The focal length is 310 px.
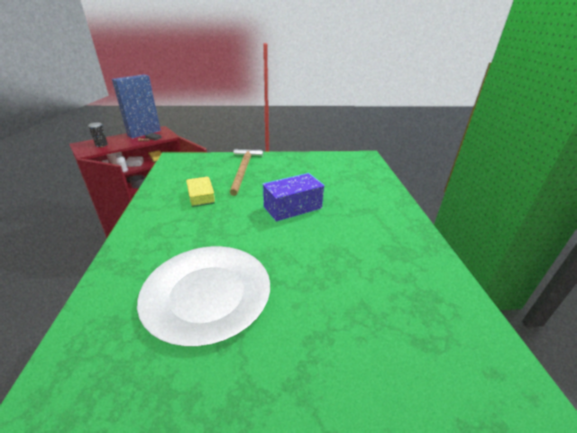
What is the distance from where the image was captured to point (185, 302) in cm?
62.9

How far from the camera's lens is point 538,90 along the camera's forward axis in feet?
4.303

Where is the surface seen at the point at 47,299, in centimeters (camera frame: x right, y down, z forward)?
(-137.3, 47.0, 177.9)

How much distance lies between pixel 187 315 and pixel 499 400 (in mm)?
545

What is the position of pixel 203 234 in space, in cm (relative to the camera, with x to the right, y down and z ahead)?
(-22.3, 4.6, 81.9)

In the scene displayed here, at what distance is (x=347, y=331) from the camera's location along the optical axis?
587 mm

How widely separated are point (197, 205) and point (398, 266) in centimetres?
58.1

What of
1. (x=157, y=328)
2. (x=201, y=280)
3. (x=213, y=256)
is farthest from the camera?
(x=213, y=256)

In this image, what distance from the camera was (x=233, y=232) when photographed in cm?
82.9

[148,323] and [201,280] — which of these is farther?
[201,280]

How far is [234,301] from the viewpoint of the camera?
633mm

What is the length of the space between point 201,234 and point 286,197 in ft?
0.801

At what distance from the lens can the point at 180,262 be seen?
71.1 centimetres

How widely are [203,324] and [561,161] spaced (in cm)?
147.0

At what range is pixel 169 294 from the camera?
0.645 m

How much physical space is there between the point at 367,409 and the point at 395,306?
0.720ft

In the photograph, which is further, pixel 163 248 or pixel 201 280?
pixel 163 248

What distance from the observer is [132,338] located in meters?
0.564

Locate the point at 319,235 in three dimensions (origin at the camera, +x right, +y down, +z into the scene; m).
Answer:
(0.082, 0.051, 0.824)

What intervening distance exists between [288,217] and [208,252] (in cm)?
25.3

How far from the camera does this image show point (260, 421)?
458 millimetres

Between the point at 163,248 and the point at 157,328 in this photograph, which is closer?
the point at 157,328

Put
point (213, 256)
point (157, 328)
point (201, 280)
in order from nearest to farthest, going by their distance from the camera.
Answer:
point (157, 328) < point (201, 280) < point (213, 256)
